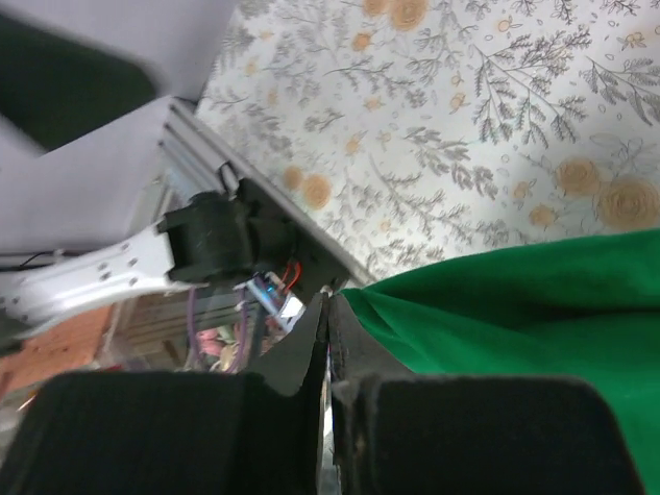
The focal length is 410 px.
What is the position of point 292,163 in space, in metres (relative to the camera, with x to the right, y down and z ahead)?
(-0.045, -0.100, 0.486)

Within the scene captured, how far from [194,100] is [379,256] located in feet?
1.323

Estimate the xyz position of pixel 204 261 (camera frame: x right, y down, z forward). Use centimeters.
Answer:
(-11.2, 1.2, 36.4)

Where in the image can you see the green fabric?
(536, 310)

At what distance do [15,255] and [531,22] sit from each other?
713mm

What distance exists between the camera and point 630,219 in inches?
11.58

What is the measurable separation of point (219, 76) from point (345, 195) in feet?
0.892

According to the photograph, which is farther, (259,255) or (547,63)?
(259,255)

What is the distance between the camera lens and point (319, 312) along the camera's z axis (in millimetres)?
125

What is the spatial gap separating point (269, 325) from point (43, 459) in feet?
1.660

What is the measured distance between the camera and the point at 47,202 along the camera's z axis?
59.2 centimetres

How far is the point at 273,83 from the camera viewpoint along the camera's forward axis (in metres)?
0.500

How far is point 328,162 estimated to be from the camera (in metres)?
0.455

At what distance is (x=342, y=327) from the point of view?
109 mm

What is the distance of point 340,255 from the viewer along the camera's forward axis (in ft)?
1.478

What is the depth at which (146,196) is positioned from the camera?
684 mm

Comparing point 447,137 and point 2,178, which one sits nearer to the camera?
point 447,137

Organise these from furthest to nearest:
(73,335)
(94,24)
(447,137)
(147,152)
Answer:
(73,335), (147,152), (94,24), (447,137)
